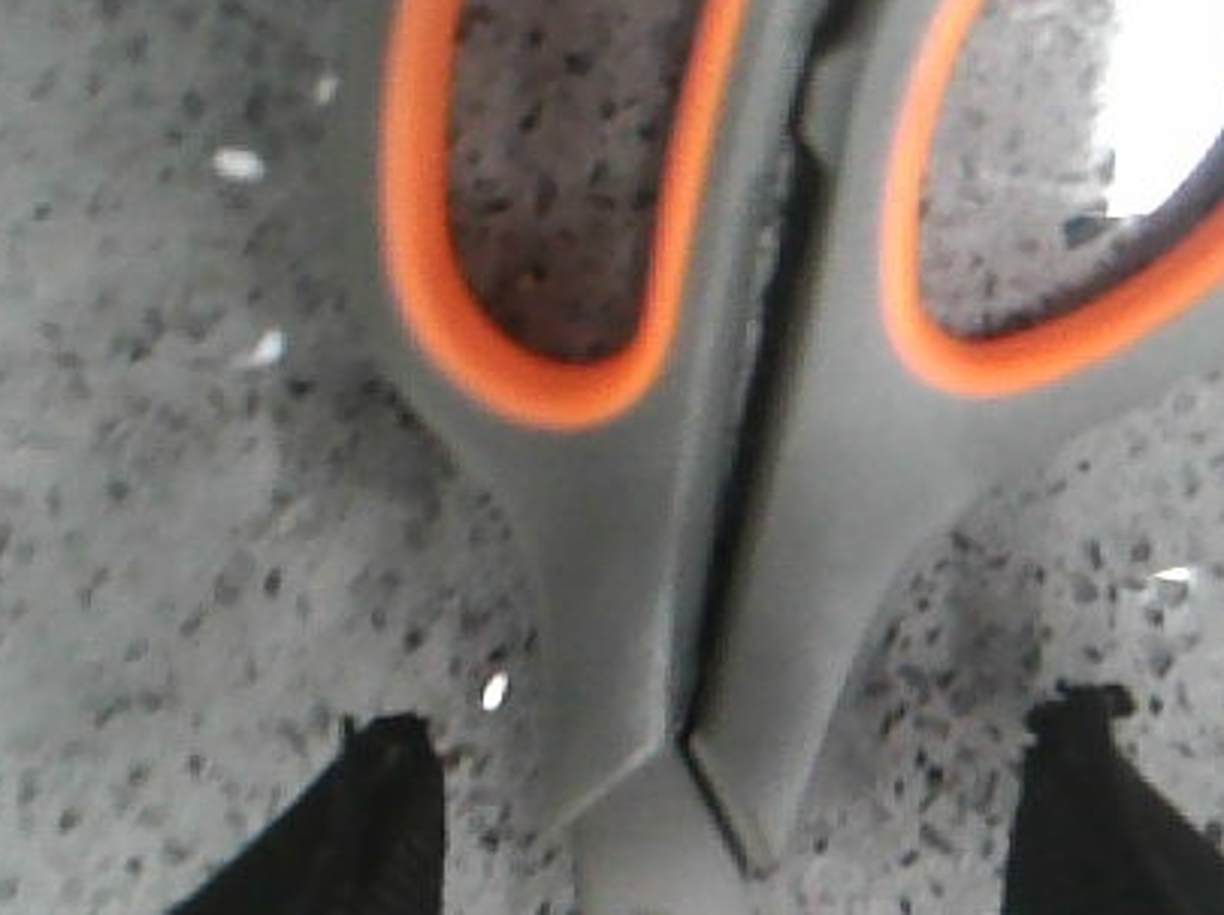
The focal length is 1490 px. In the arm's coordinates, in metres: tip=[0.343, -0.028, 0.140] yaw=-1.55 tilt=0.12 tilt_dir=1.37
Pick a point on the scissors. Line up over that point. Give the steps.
Scissors: at (760, 502)
Spot straight below the gripper: (747, 719)
Error right in the image ≈ 0.000 m
Error up in the image ≈ 0.020 m
Image right, in the arm's axes = (cos(yaw), sin(yaw)) = (cos(-1.55), sin(-1.55)) = (0.021, -1.000)
Image up, in the arm's axes = (-sin(yaw), cos(yaw)) = (1.000, 0.021)
Move = error right * image right + error up * image up = 0.000 * (0.021, -1.000) + 0.020 * (1.000, 0.021) = (0.020, 0.000) m
New position = tip + move = (0.343, -0.028) + (0.020, 0.000) = (0.363, -0.028) m
Distance to move = sqrt(0.020^2 + 0.000^2) = 0.02000 m
Lined up already (within 0.02 m)? 0.02000 >= 0.02, so no
